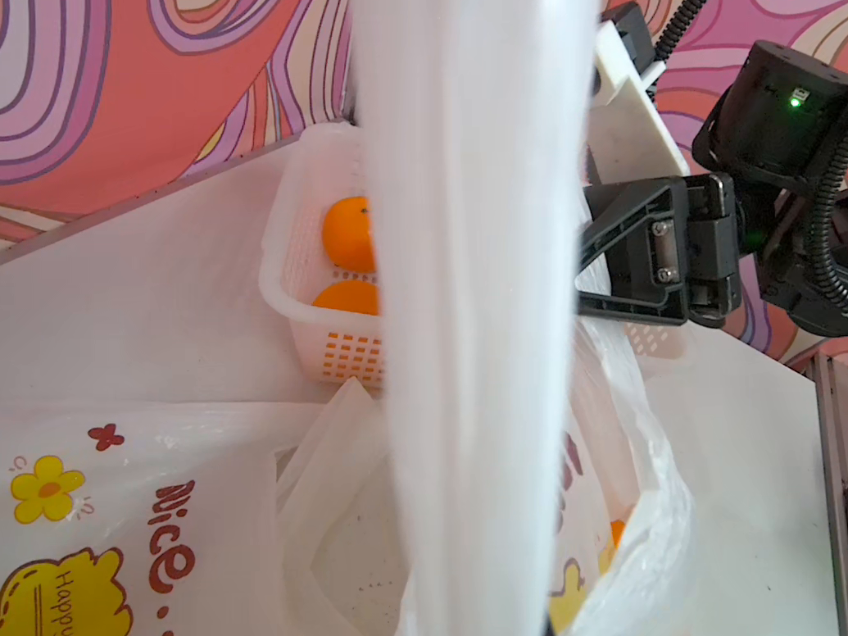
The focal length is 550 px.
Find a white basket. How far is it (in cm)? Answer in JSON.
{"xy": [336, 335], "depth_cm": 38.5}
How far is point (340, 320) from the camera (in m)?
0.367
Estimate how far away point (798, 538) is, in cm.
47.7
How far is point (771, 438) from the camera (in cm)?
56.3
